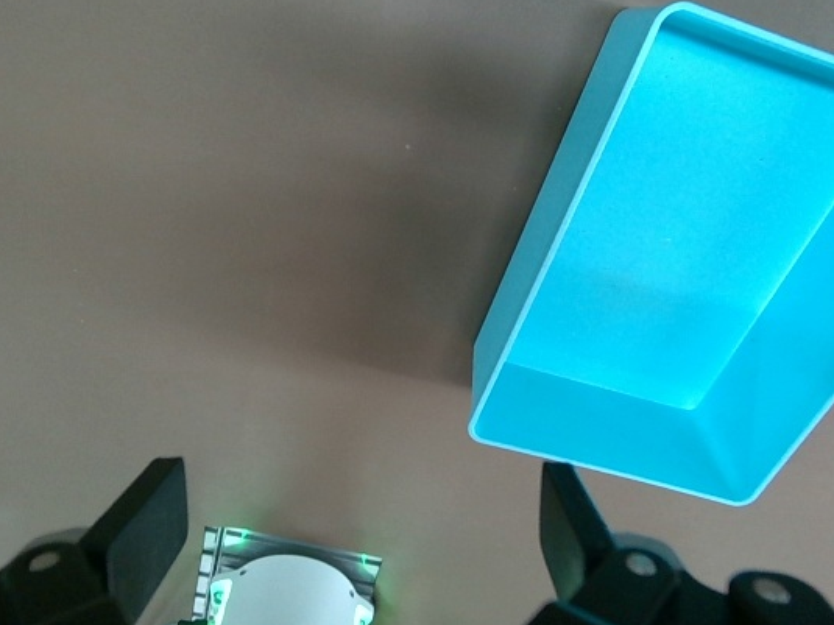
> My fingers vs the turquoise bin at (702, 286): how far apart, left to right in centimeters? A rough figure will do.
right: 26cm
> Distance the end effector must still advance to draw level with the turquoise bin at (702, 286) in centimeters? A rough figure will do.
roughly 33cm
